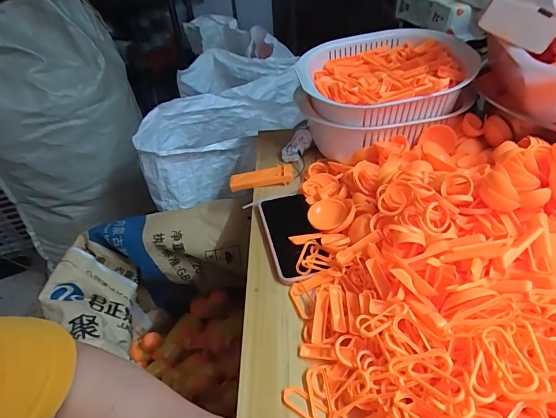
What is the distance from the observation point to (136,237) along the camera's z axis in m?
0.727

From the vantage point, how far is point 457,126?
601 millimetres

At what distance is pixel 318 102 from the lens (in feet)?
1.966

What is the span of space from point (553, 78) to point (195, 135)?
78.3 cm

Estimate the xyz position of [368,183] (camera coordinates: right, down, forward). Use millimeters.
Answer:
(129, -36, 527)

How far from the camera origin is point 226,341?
2.723 feet

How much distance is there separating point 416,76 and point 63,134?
932 millimetres

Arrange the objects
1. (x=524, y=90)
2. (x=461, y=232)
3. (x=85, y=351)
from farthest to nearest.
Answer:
(x=524, y=90) > (x=461, y=232) > (x=85, y=351)

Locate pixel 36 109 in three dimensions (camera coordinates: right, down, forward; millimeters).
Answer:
(-657, -269, 1001)

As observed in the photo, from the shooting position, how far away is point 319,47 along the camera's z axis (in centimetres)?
66.7

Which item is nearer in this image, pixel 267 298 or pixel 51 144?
pixel 267 298

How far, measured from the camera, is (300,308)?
17.74 inches

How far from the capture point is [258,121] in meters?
1.017

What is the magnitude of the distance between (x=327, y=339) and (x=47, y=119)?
99.4 cm

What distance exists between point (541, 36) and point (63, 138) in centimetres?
109.2

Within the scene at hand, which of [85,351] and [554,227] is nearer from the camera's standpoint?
[85,351]

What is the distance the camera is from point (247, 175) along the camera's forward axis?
0.638 m

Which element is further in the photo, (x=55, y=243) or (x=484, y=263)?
(x=55, y=243)

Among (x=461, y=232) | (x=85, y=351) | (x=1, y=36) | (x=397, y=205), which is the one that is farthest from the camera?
(x=1, y=36)

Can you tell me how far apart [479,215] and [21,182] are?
1223 mm

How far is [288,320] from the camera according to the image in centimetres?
44.4

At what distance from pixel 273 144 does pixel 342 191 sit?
28.9 cm

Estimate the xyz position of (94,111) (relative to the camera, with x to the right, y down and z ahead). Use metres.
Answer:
(-0.537, -0.286, 1.076)
